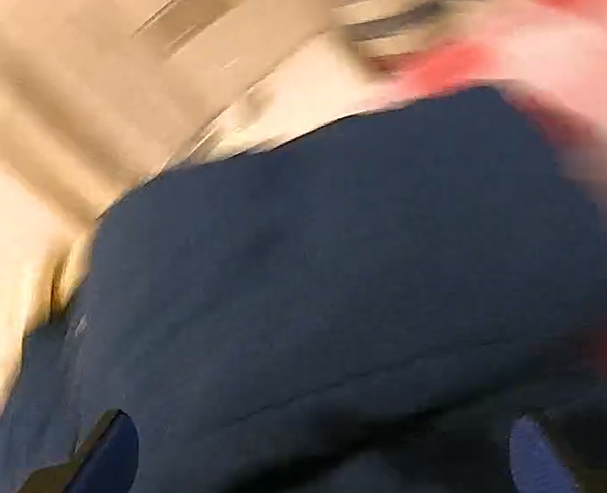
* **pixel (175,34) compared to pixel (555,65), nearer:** pixel (555,65)
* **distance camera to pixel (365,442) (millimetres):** 169
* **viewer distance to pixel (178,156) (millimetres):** 1066
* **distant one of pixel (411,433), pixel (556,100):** pixel (556,100)
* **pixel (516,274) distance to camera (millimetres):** 163
